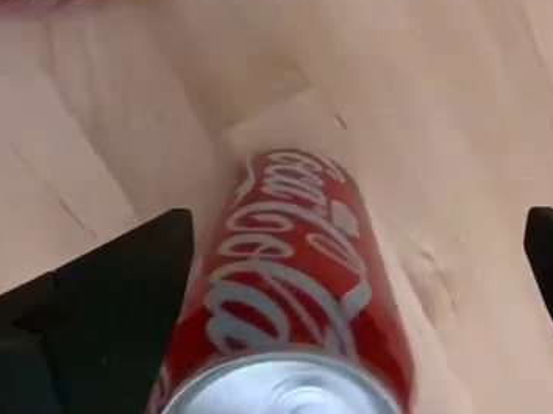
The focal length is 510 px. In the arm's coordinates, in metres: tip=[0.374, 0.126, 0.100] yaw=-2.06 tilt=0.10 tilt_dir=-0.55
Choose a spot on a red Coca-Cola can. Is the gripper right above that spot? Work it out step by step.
Red Coca-Cola can: pixel (289, 292)
Going straight down, the gripper lands at: (340, 117)
Gap right in the image ≈ -0.017 m
Gap up in the image ≈ -0.016 m
Image right, in the arm's axes = (cos(yaw), sin(yaw)) = (cos(-2.06), sin(-2.06)) = (-0.470, -0.883)
Image up, in the arm's axes = (-sin(yaw), cos(yaw)) = (0.883, -0.470)
Move = gap right × image right + gap up × image up = -0.017 × (-0.470, -0.883) + (-0.016) × (0.883, -0.470) = (-0.006, 0.023) m
New position = tip + move = (0.374, 0.126) + (-0.006, 0.023) = (0.368, 0.149) m
Distance to move = √((-0.006)² + 0.023²) = 0.024 m
Lined up (within 0.02 m)? 0.024 ≥ 0.02, so no
